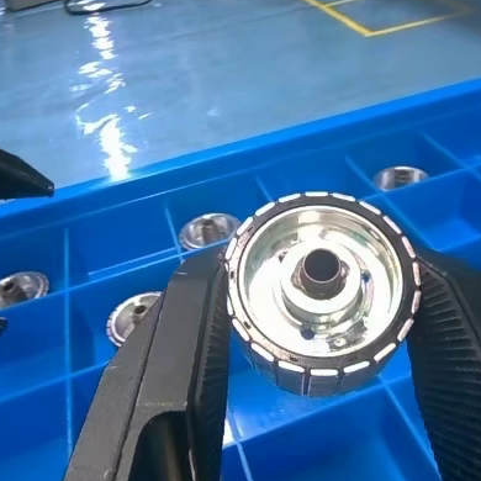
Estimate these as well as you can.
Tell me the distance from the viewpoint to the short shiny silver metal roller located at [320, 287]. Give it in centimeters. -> 8.3 cm.
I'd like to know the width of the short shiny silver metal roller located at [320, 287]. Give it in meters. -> 0.033 m.
